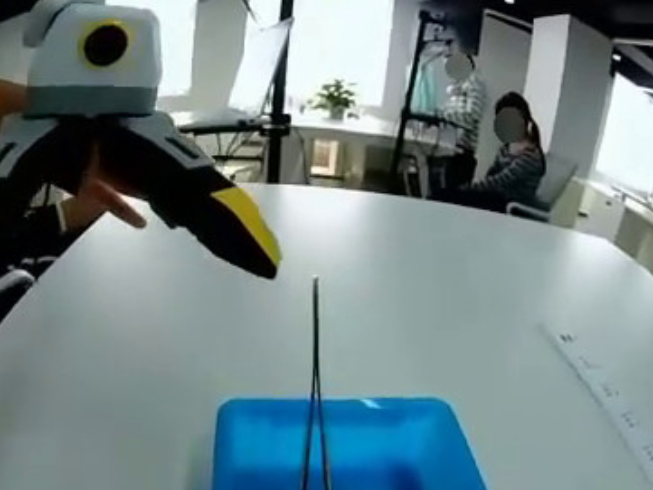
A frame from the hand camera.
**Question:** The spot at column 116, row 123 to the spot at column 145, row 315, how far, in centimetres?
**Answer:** 18.8 cm.

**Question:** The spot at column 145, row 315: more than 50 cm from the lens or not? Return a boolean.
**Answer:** False

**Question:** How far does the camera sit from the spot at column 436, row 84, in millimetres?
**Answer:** 1771 mm.

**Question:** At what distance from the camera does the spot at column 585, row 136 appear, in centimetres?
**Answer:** 347.0 cm.

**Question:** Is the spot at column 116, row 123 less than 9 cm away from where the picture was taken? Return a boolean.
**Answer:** False

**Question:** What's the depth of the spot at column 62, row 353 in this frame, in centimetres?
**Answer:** 24.5 cm.

